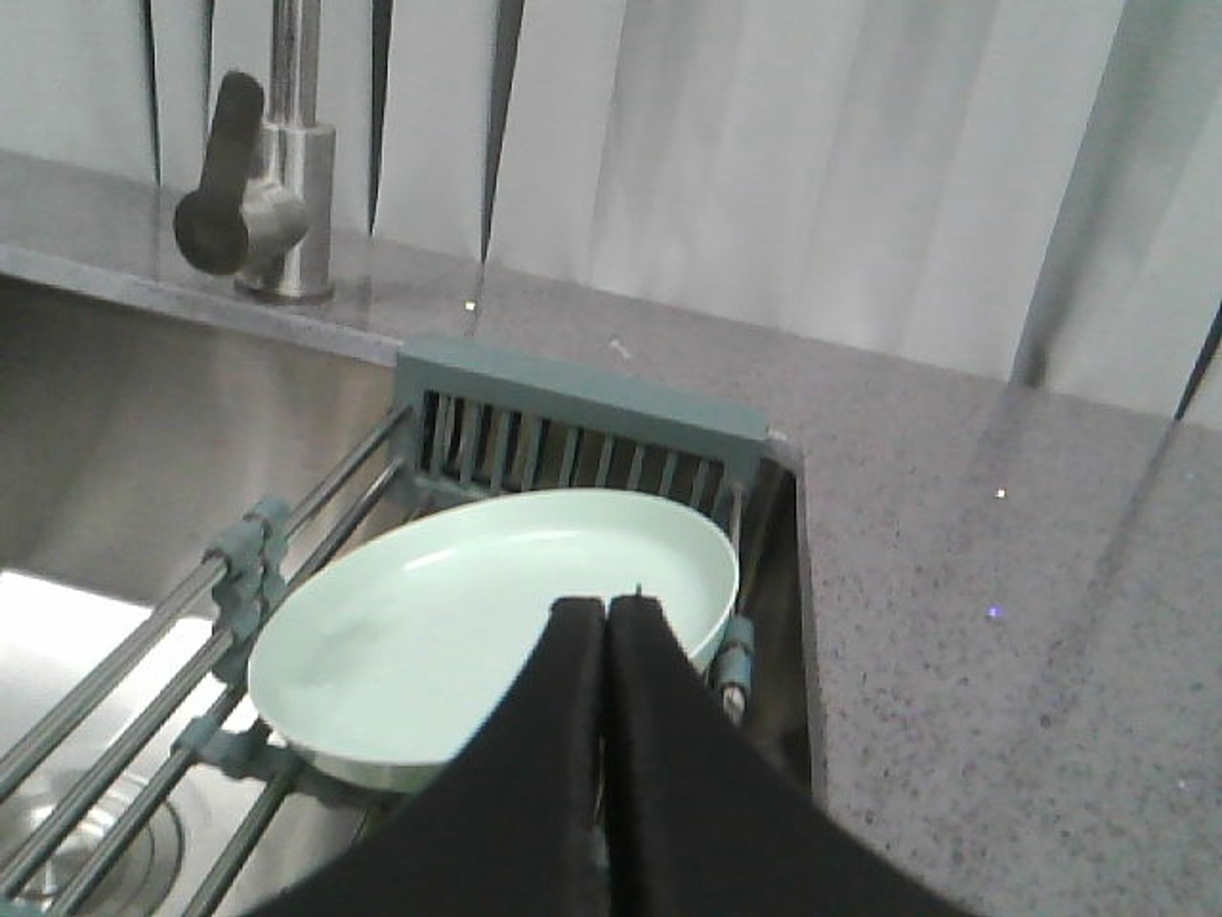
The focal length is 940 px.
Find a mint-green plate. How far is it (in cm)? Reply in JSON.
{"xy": [388, 658], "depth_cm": 36.9}
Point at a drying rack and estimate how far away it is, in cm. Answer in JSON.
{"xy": [485, 421], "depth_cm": 49.2}
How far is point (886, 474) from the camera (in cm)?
45.9
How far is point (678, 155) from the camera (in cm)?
60.9
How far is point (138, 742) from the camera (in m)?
0.28
